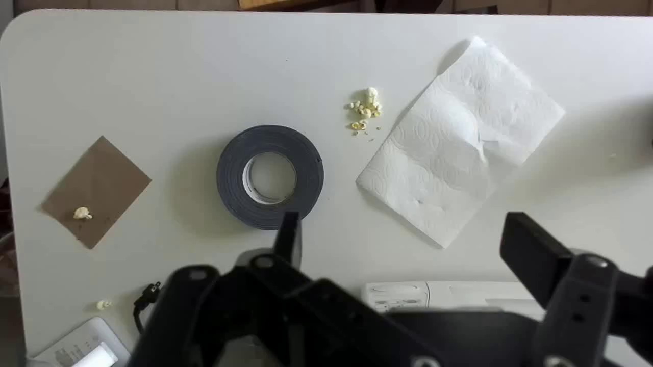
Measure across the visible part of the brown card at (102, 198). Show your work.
True size ~ 10.6 cm
Edges: (70, 170), (121, 214)
Apparent size = sqrt((121 - 70)**2 + (214 - 170)**2) = 67 px
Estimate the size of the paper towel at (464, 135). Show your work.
True size ~ 27.0 cm
Edges: (398, 212), (521, 72)
Apparent size = sqrt((521 - 398)**2 + (212 - 72)**2) = 186 px
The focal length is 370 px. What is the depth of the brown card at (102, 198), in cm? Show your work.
Distance from the camera = focal length * true size / apparent size = 370 * 10.6 / 67 = 58.5 cm
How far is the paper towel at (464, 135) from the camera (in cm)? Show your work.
Distance from the camera = focal length * true size / apparent size = 370 * 27.0 / 186 = 53.7 cm
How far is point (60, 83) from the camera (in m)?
0.586
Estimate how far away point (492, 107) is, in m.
0.548
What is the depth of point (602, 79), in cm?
53.5
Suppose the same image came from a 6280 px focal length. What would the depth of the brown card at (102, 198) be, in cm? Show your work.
Distance from the camera = focal length * true size / apparent size = 6280 * 10.6 / 67 = 993.6 cm
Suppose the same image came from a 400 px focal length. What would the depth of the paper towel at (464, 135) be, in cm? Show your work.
Distance from the camera = focal length * true size / apparent size = 400 * 27.0 / 186 = 58.1 cm
